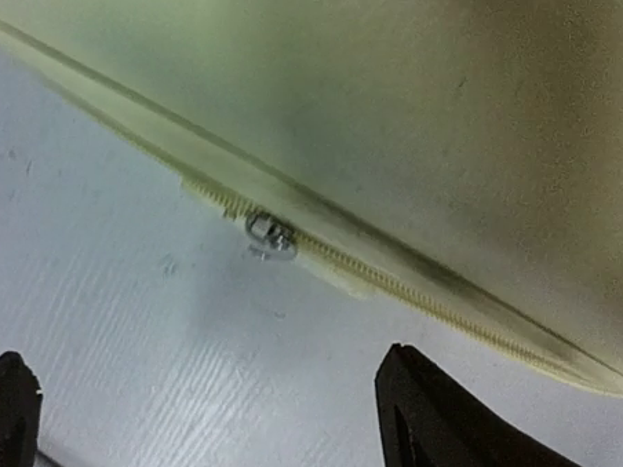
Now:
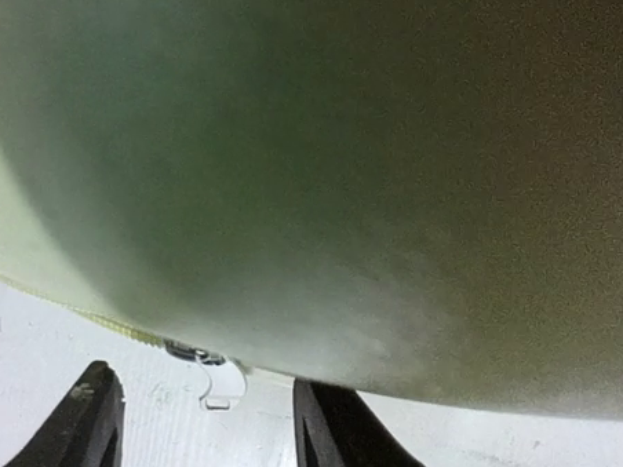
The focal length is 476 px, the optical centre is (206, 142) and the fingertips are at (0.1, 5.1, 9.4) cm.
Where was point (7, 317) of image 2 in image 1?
[38, 162]
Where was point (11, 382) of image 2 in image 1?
[26, 223]
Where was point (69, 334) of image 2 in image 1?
[96, 190]
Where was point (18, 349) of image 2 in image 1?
[41, 193]
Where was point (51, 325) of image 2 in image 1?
[80, 178]
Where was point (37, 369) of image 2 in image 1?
[56, 217]
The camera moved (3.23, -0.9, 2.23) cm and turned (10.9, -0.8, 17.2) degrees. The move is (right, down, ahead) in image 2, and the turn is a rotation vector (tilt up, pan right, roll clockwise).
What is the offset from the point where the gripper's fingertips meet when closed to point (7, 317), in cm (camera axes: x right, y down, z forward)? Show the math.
Same point in image 1: (38, 162)
Lens distortion: too large to triangulate
Depth by eye ≈ 24.5 cm
Right of the camera ≈ -11.5 cm
Down from the camera ≈ 10.1 cm
Offset = (right, down, depth) - fingertips = (-11.5, 10.1, 24.5) - (0.1, 5.1, 9.4) = (-11.6, 5.0, 15.1) cm
Between the fingers? no
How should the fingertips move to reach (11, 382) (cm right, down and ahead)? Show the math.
Same point in image 1: (26, 223)
Lens distortion: too large to triangulate
Depth by eye ≈ 22.9 cm
Right of the camera ≈ -11.0 cm
Down from the camera ≈ 13.5 cm
Offset = (right, down, depth) - fingertips = (-11.0, 13.5, 22.9) - (0.1, 5.1, 9.4) = (-11.1, 8.4, 13.5) cm
Between the fingers? no
